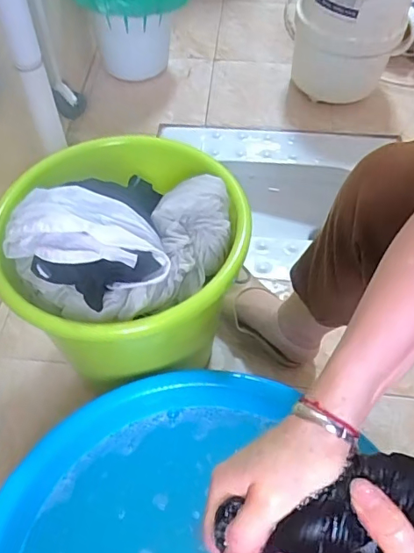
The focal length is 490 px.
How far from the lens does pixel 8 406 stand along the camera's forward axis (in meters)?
0.772

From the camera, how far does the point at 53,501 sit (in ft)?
1.897

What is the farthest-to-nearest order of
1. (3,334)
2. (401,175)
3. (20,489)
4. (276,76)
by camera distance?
(276,76) → (3,334) → (20,489) → (401,175)

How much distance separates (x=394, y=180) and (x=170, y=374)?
355mm

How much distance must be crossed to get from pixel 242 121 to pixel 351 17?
0.302m

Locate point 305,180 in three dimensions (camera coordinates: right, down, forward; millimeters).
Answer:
(222, -217, 1129)

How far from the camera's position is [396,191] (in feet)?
1.297

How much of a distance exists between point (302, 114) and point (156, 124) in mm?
348

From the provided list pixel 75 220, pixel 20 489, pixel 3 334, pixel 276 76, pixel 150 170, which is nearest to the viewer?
pixel 75 220

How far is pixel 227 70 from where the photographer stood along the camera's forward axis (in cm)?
128.2

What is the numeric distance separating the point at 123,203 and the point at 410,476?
0.385 m

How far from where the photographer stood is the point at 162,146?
67.2cm

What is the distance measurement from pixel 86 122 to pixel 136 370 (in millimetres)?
716

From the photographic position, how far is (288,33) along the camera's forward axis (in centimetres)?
139.3

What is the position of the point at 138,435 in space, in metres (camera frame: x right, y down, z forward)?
(-0.088, 0.204, 0.625)

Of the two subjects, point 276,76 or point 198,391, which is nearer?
point 198,391

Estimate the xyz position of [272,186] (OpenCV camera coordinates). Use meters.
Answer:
(0.150, -0.206, 1.146)

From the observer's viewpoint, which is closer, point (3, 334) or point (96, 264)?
point (96, 264)

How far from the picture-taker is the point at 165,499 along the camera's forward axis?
1.911 ft

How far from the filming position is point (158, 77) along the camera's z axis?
4.157 ft

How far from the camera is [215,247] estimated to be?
2.095 feet

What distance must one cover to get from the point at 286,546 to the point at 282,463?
4.9 centimetres

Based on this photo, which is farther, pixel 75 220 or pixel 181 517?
pixel 181 517
